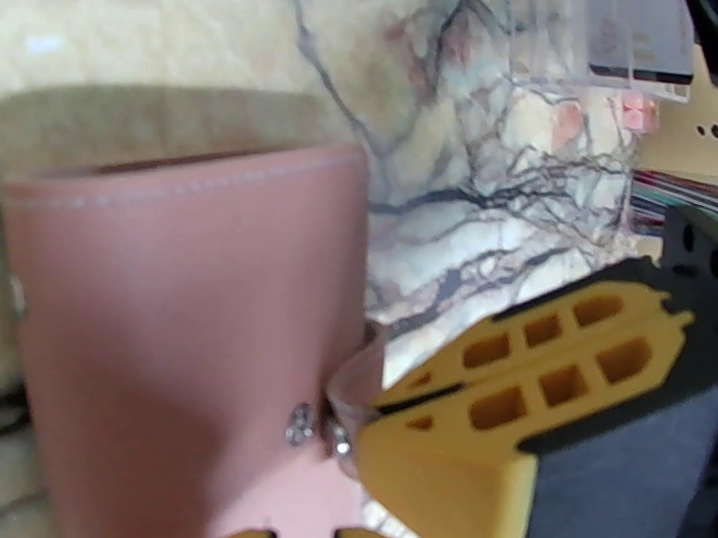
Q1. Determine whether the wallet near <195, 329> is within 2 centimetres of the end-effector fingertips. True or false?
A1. false

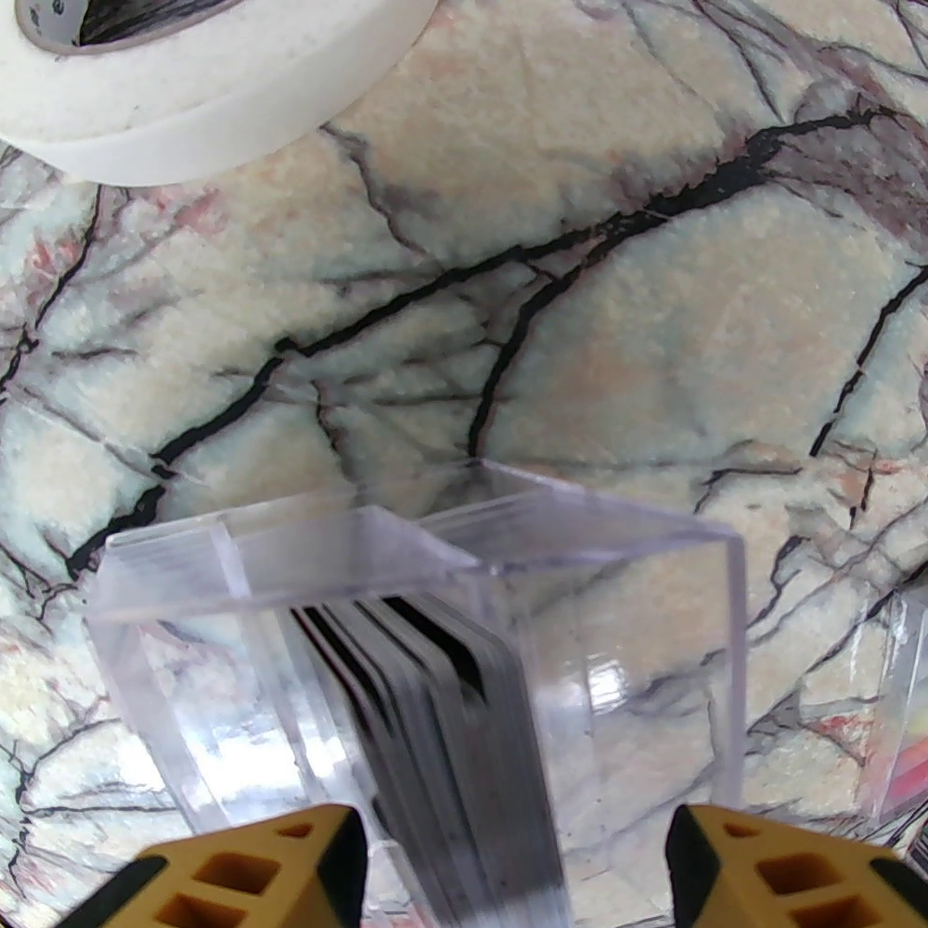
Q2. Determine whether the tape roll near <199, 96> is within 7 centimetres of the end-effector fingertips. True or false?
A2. false

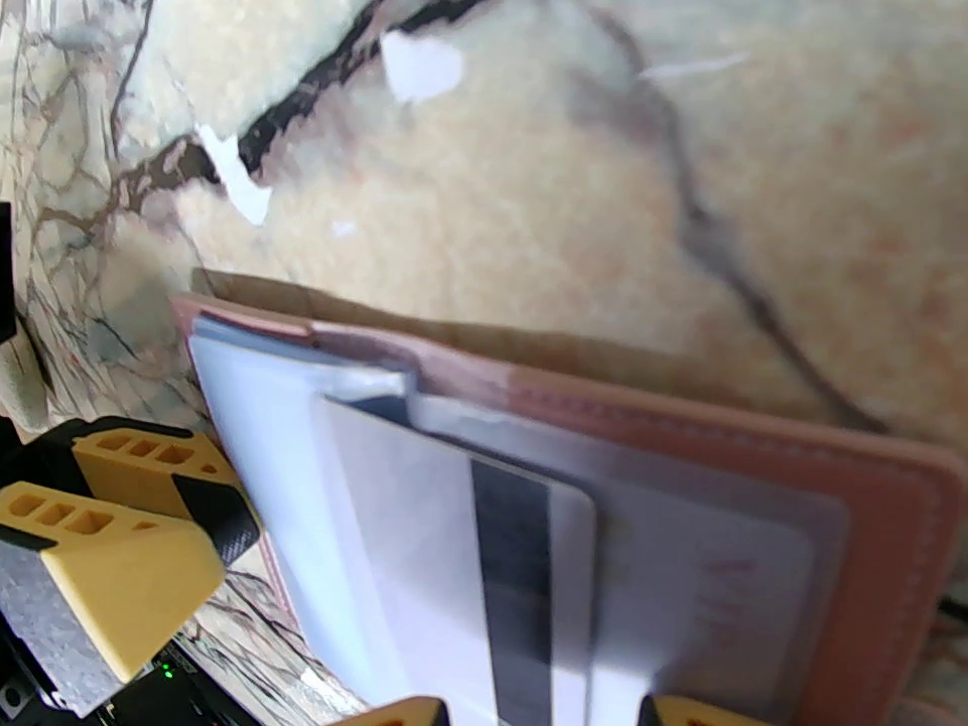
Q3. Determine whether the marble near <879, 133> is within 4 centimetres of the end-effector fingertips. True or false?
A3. false

